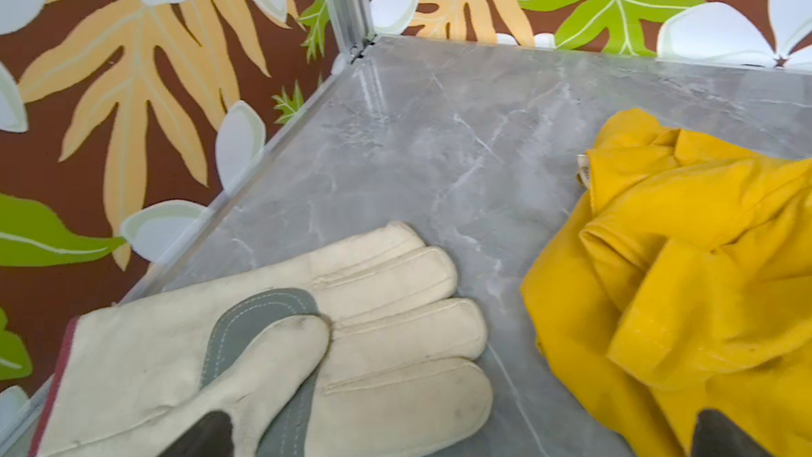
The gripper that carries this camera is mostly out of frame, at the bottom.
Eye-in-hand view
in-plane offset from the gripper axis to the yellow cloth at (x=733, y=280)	0.13 m to the right, then 0.05 m down.
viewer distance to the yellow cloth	0.22 m.
